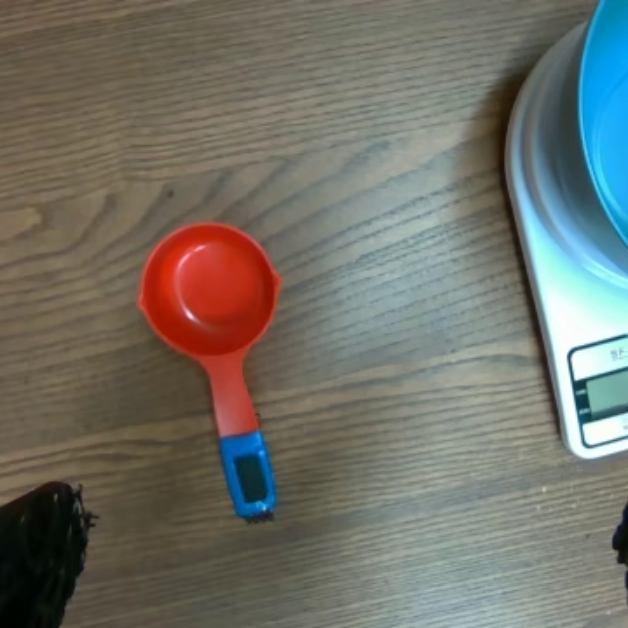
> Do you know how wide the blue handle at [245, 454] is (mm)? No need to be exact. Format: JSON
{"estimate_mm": 24}
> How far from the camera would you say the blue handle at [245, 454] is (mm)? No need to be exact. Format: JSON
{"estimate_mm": 284}
